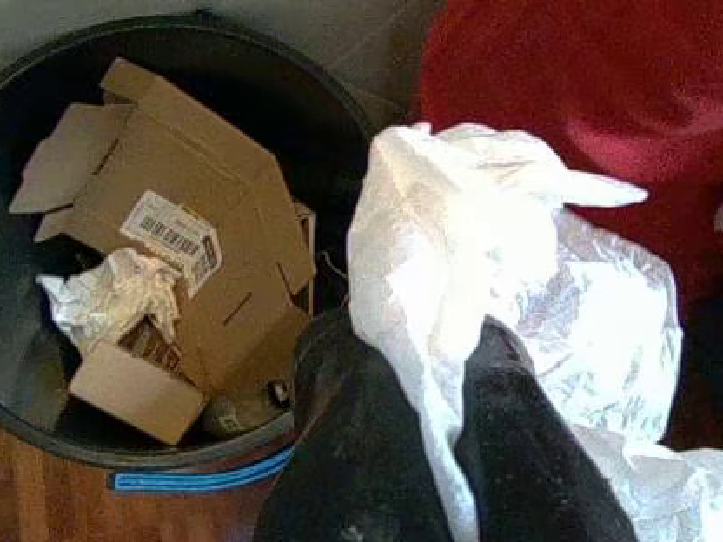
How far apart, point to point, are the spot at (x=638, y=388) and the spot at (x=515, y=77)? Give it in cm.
26.0 centimeters.
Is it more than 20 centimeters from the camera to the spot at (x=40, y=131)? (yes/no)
Yes.
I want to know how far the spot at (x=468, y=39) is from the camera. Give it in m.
0.376 meters.
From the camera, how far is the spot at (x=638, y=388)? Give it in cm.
12.8 centimeters.
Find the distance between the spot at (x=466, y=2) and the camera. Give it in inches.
14.4 inches.
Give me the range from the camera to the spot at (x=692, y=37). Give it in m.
0.253 meters.
